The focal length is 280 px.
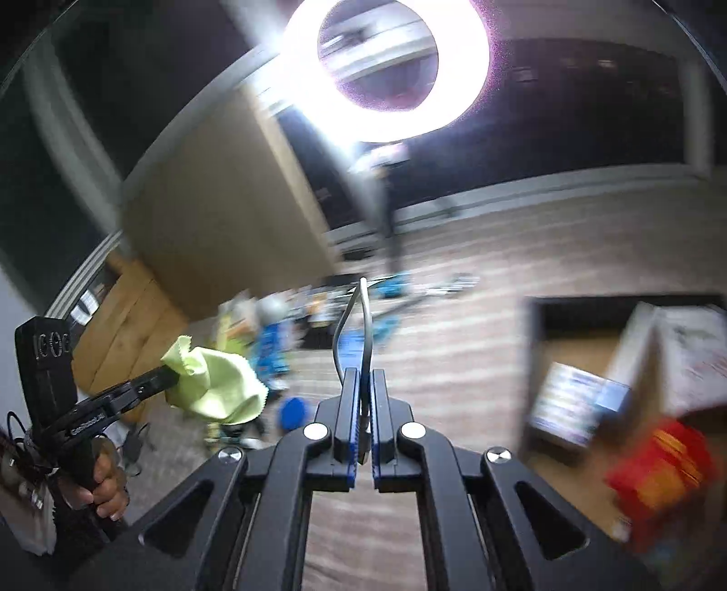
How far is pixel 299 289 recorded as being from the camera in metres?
0.554

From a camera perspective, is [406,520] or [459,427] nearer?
[406,520]

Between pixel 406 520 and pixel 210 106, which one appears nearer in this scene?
pixel 406 520

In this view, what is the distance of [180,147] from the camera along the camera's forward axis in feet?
1.352

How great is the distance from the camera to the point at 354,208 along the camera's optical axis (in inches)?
22.57

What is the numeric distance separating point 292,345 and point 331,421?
39.1 cm

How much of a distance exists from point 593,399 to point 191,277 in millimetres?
801

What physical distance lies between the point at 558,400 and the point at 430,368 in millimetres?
159

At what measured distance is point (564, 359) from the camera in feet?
0.803

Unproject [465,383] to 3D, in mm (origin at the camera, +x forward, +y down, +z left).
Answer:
(291, 90, -114)

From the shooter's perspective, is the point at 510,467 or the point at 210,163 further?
the point at 210,163

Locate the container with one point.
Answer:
(541, 318)

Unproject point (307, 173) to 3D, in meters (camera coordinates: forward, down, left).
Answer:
(0.518, -0.261, 0.114)

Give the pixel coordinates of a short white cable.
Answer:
(357, 318)

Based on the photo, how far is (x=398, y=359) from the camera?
35.3 cm

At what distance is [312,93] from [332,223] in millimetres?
317

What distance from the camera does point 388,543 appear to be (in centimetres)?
20.2

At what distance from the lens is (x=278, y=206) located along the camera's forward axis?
45.4 centimetres

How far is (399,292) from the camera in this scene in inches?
16.77
